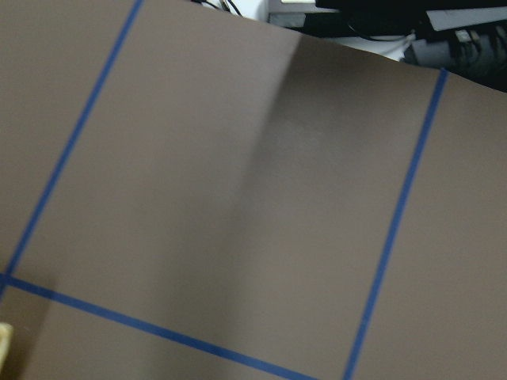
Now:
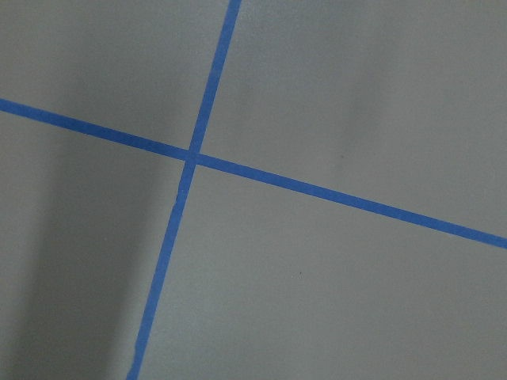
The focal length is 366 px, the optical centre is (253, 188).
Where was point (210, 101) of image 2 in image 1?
[358, 345]
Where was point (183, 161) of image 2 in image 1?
out of view
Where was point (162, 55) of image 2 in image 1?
[322, 306]
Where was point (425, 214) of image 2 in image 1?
out of view
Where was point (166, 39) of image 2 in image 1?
[325, 294]
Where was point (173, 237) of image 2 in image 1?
out of view
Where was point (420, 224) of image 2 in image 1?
out of view
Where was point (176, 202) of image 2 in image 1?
out of view
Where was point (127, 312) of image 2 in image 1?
out of view
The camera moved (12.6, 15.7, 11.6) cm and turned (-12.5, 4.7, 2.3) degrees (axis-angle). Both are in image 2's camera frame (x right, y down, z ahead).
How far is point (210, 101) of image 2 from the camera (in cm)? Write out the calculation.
Match in image 1: (358, 345)
Lens distortion: small
Corrected for the turn = (358, 345) rotated by (12.5, -4.7, -2.3) degrees = (325, 252)
Shift in y = 252 - 101 = 151 px
Pixels from centre = 252 - 188 = 64 px
Depth = (focal length * move down - pixels from centre * move ahead) / shift = (366 * 15.7 - 64 * 11.6) / 151 = (5746.2 - 742.4) / 151 = 5003.8 / 151 = 33.1 cm
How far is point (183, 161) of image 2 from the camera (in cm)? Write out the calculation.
Match in image 1: out of view, so can't triangulate
Depth by eye ≈ 33.1 cm
